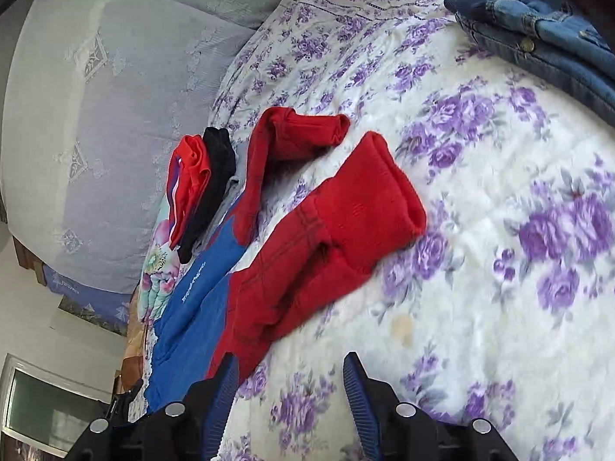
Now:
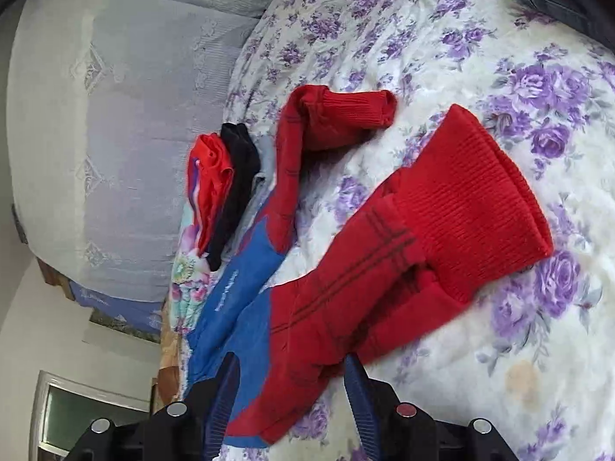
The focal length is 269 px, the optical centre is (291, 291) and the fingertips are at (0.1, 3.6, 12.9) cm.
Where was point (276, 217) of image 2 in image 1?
[242, 215]
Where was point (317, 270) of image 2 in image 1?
[260, 253]
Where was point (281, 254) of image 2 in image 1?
[243, 247]
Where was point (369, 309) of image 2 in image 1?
[291, 279]
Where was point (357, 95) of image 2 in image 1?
[315, 118]
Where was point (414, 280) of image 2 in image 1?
[326, 257]
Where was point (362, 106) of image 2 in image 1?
[317, 128]
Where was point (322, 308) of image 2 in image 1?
[260, 280]
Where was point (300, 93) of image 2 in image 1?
[270, 113]
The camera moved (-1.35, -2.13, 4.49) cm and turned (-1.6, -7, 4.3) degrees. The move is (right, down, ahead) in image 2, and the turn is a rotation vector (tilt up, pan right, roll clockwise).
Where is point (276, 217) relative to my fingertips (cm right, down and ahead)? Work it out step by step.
Match in image 1: (242, 215)
Lens distortion: small
With the camera's turn undone = (242, 215) rotated by (1.6, 7, -4.3) degrees = (269, 211)
Parallax in x = 269 - 276 = -7 px, too small to triangulate
Depth ≈ 25.9 cm
Right of the camera ≈ -1.5 cm
Down from the camera ≈ -7.3 cm
From the fingertips = (right, down, depth) - fingertips = (-1.5, -7.3, 25.9) - (0.1, 3.6, 12.9) = (-1.6, -10.9, 13.0) cm
Between the fingers? no
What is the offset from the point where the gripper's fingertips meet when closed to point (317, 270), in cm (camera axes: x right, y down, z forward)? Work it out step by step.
Match in image 1: (260, 253)
Lens distortion: small
With the camera's turn undone = (260, 253) rotated by (1.6, 7, -4.3) degrees = (290, 247)
Parallax in x = 290 - 317 = -27 px
Pixels from centre = 290 - 291 = -1 px
Depth = (focal length · move right - pixels from centre · move ahead) / parallax = (269 · (-1.35) - (-1) · 4.49) / (-27) = (-363.15 - (-4.49)) / (-27) = -358.66 / (-27) = 13.3 cm
Right of the camera = (x - centre x) · depth / focal length = (317 - 291) · 13.3 / 269 = 1.3 cm
Down from the camera = (y - centre y) · depth / focal length = (270 - 291) · 13.3 / 269 = -1.0 cm
From the fingertips = (right, down, depth) - fingertips = (1.3, -1.0, 13.3) - (0.1, 3.6, 12.9) = (1.2, -4.6, 0.4) cm
Between the fingers? no
